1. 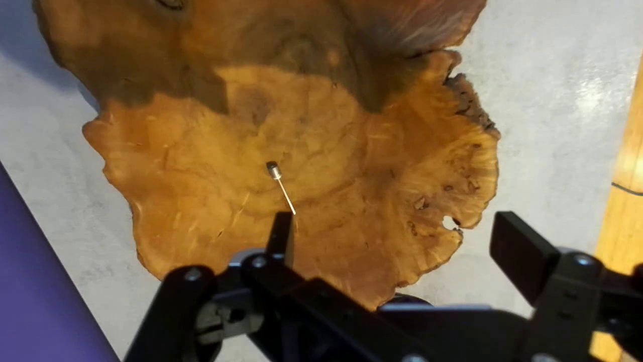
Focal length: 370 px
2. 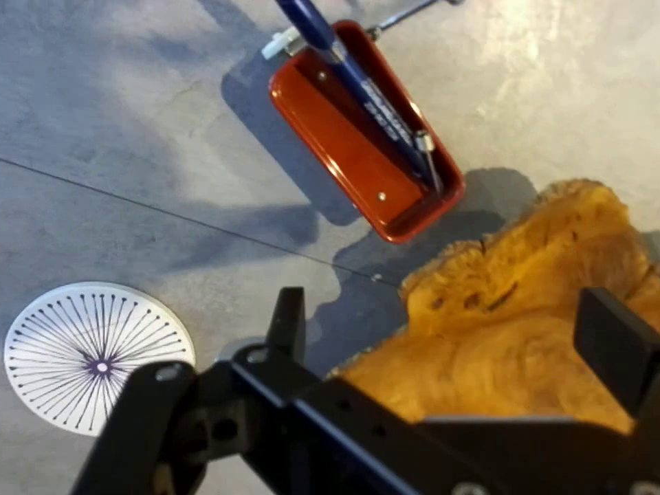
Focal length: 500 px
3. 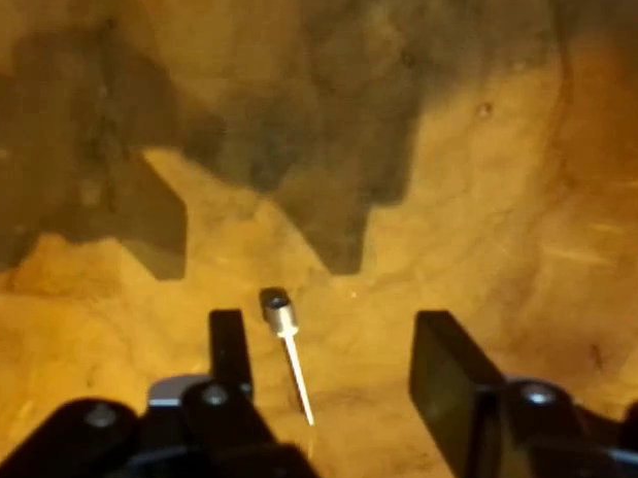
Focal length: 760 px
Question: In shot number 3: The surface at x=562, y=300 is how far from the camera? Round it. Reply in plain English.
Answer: The distance from the camera to the surface at x=562, y=300 is 0.20 meters.

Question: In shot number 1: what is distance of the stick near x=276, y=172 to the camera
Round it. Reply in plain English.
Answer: The camera sees the stick near x=276, y=172 at a depth of 0.25 meters.

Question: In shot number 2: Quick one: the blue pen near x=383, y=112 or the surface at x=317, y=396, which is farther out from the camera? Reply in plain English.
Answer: Out of the surface at x=317, y=396 and the blue pen near x=383, y=112, the one further from the camera is the blue pen near x=383, y=112.

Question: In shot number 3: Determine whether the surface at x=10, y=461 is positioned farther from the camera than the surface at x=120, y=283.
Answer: No

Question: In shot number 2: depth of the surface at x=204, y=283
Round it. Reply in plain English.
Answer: Seen from the camera, the surface at x=204, y=283 lies at a depth of 0.29 meters.

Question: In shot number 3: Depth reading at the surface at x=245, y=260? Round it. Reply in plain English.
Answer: The distance between the lens and the surface at x=245, y=260 is 0.19 meters.

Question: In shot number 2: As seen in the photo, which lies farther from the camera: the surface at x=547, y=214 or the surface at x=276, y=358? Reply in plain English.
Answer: Of the surface at x=547, y=214 and the surface at x=276, y=358, the one with the larger depth is the surface at x=547, y=214.

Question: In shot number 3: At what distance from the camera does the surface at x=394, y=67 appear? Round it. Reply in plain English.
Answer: Relative to the camera, the surface at x=394, y=67 sits at a depth of 0.18 meters.

